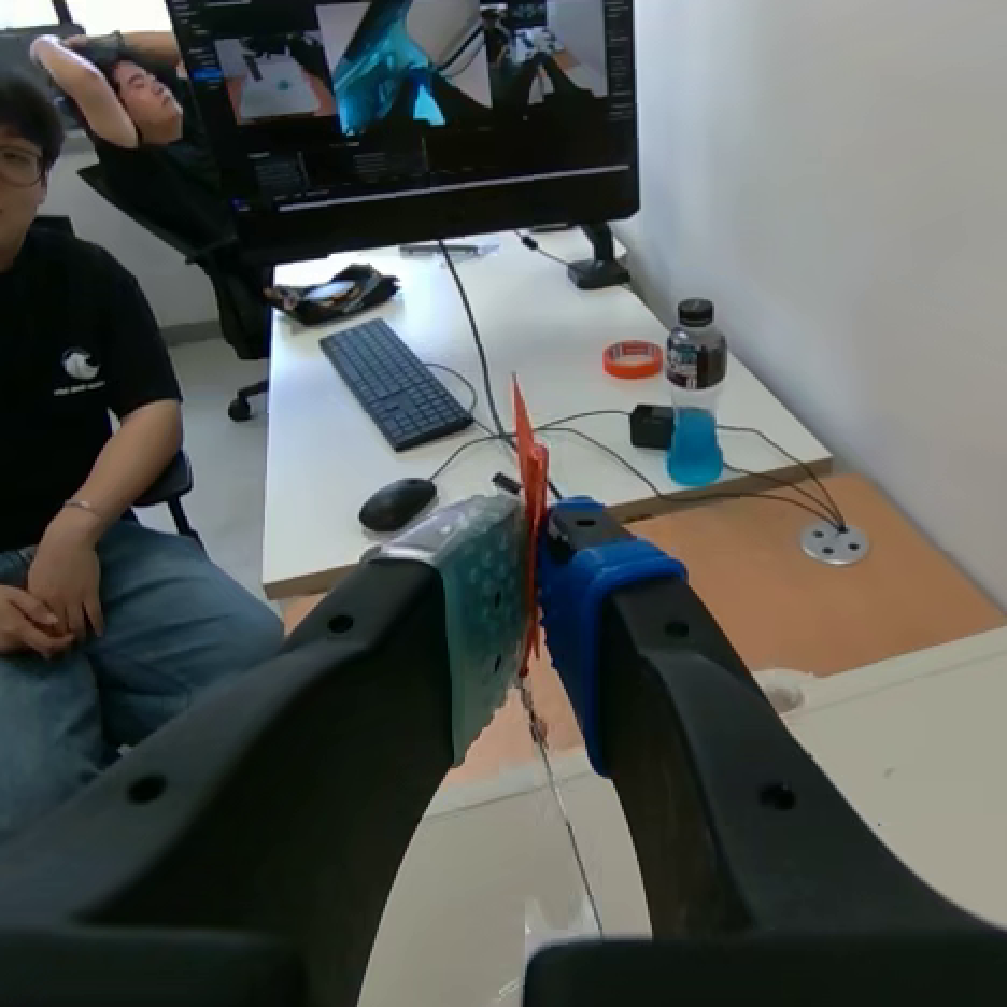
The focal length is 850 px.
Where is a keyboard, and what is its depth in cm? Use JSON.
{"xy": [399, 392], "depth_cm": 122.2}
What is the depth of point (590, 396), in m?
1.206
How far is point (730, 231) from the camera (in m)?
1.246
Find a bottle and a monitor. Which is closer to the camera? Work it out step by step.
Bottle: at (696, 366), depth ≈ 93.0 cm
Monitor: at (371, 123), depth ≈ 117.0 cm
Comparison: 93.0 < 117.0
Answer: bottle
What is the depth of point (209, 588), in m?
1.183
